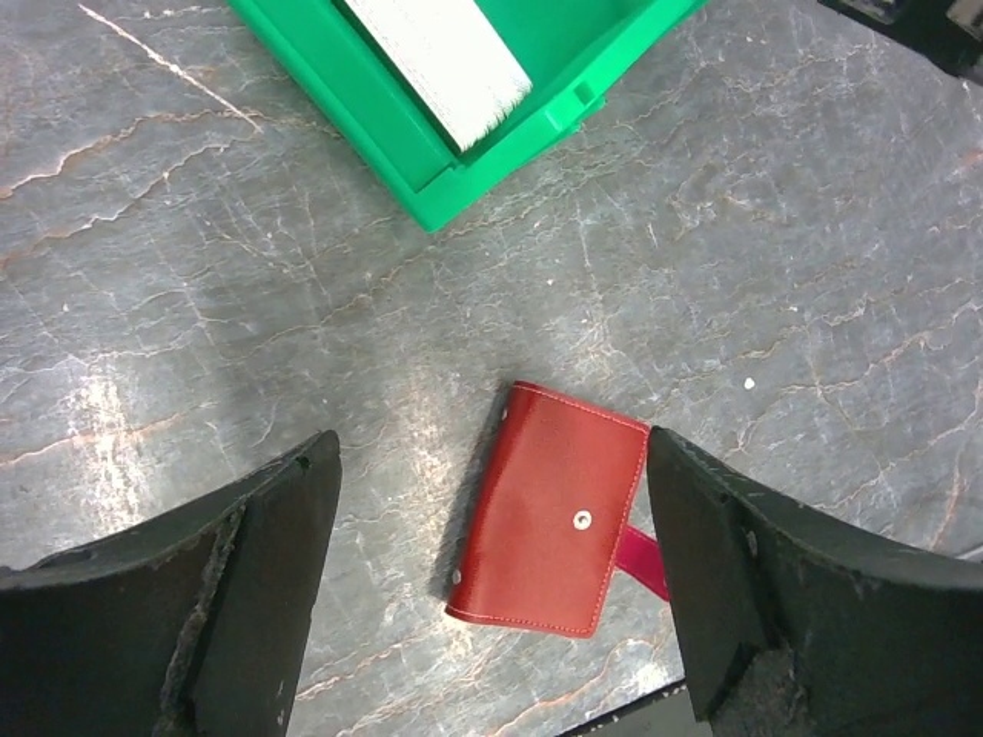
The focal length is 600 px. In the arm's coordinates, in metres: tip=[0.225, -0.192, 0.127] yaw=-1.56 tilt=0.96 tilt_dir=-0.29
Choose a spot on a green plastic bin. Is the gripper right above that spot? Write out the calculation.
Green plastic bin: at (390, 131)
Spot straight below the gripper: (385, 424)
Offset right in the image: about -0.009 m
Offset up in the image: about 0.107 m
Image right, in the arm's axes = (cos(yaw), sin(yaw)) = (cos(-1.56), sin(-1.56)) = (0.011, -1.000)
Image up, in the arm's axes = (-sin(yaw), cos(yaw)) = (1.000, 0.011)
Move = offset right * image right + offset up * image up = -0.009 * (0.011, -1.000) + 0.107 * (1.000, 0.011) = (0.107, 0.010) m
New position = tip + move = (0.225, -0.192) + (0.107, 0.010) = (0.332, -0.182) m
Distance to move = sqrt(0.107^2 + 0.010^2) = 0.107 m
Lined up (within 0.02 m)? 0.107 >= 0.02, so no
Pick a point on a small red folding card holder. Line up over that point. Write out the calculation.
Small red folding card holder: at (550, 533)
Spot straight below the gripper: (385, 424)
Offset right in the image: about 0.071 m
Offset up in the image: about -0.049 m
Image right, in the arm's axes = (cos(yaw), sin(yaw)) = (cos(-1.56), sin(-1.56)) = (0.011, -1.000)
Image up, in the arm's axes = (-sin(yaw), cos(yaw)) = (1.000, 0.011)
Move = offset right * image right + offset up * image up = 0.071 * (0.011, -1.000) + (-0.049) * (1.000, 0.011) = (-0.048, -0.072) m
New position = tip + move = (0.225, -0.192) + (-0.048, -0.072) = (0.177, -0.264) m
Distance to move = sqrt((-0.048)^2 + (-0.072)^2) = 0.087 m
Lined up before the move (within 0.02 m)? 0.087 >= 0.02, so no
